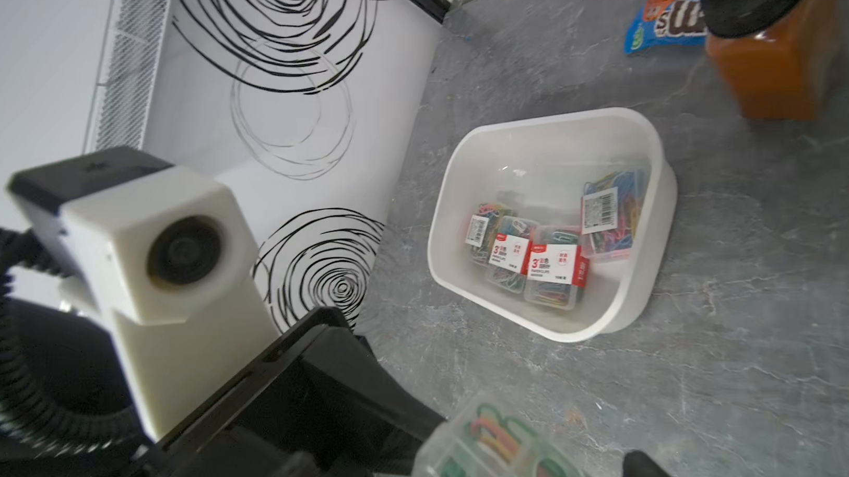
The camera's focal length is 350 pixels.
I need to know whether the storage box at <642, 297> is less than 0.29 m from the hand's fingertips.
Yes

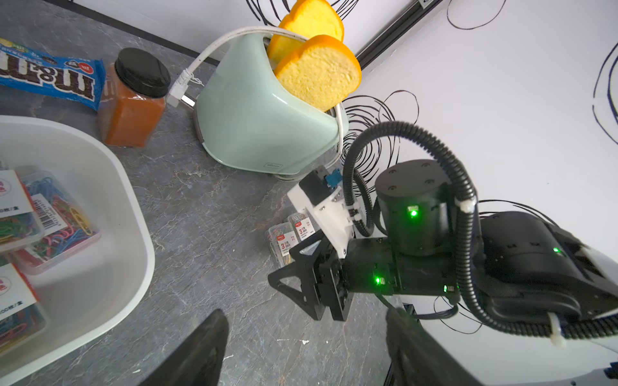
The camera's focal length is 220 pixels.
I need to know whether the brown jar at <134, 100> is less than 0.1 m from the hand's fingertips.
No

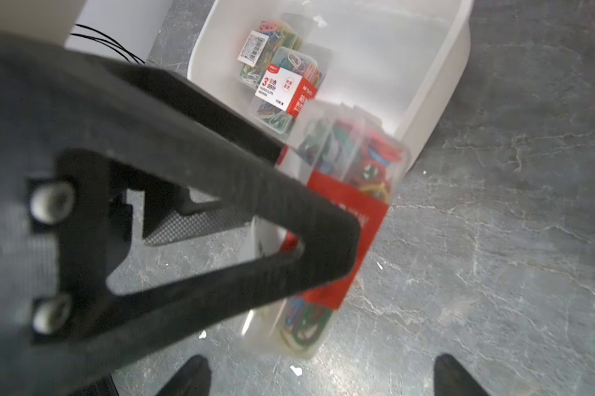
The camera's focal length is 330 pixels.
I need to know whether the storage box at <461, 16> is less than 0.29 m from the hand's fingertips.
Yes

